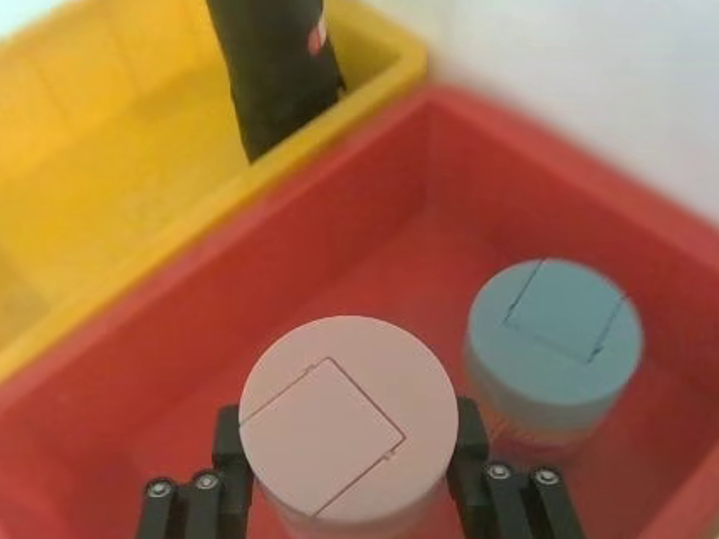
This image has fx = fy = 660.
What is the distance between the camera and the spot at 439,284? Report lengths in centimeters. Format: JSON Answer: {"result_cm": 30}
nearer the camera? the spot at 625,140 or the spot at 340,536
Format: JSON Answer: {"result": "spot at 340,536"}
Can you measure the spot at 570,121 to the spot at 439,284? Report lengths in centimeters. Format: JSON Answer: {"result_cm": 9}
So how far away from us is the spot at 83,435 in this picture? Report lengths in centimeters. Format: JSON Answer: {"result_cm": 24}
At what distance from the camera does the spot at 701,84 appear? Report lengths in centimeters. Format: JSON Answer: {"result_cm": 21}
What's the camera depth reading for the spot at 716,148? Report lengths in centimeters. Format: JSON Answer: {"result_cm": 22}
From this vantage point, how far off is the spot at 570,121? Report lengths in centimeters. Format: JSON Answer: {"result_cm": 26}
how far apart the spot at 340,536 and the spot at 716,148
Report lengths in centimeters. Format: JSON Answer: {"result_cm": 17}
